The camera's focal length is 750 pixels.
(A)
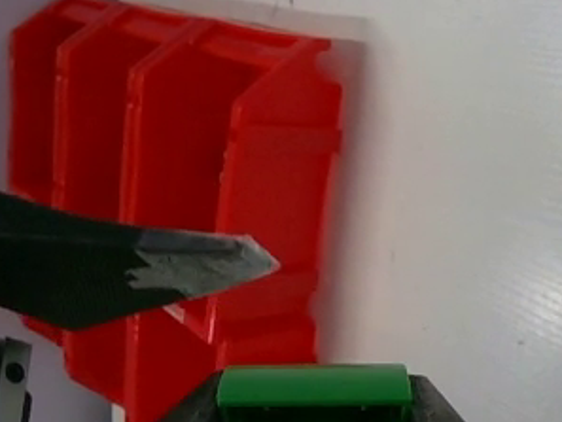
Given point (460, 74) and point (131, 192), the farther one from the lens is point (131, 192).
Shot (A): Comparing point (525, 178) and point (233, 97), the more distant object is point (233, 97).
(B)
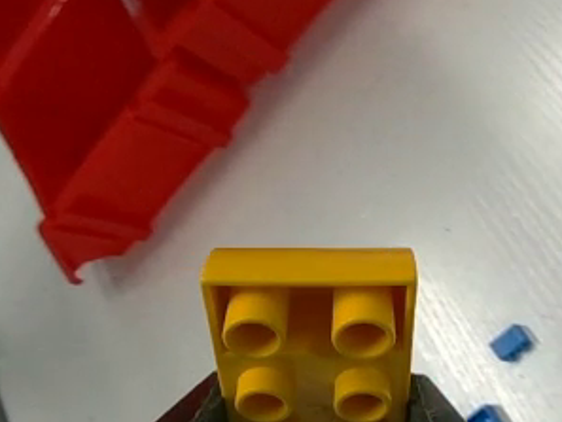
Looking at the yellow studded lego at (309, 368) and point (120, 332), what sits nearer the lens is the yellow studded lego at (309, 368).
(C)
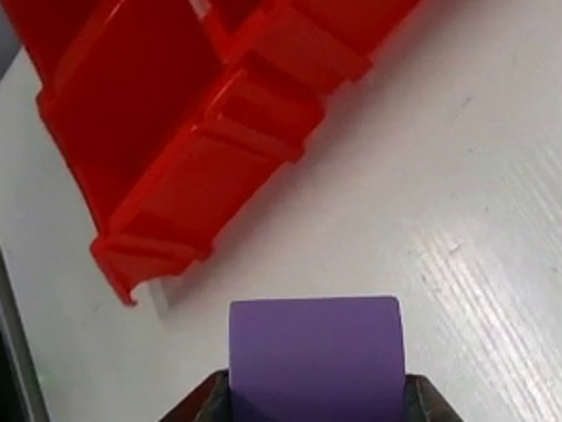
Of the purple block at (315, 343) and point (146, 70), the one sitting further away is point (146, 70).
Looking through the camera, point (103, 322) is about 53.6cm away.
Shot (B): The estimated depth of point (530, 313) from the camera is 33.5cm.
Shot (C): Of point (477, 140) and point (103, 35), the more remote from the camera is point (103, 35).
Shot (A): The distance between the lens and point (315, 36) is 42.9cm.
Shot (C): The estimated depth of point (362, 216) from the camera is 39.5cm.
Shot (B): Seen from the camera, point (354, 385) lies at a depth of 11.3cm.
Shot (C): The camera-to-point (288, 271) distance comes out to 42.4cm.
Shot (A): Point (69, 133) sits 59.5cm from the camera.
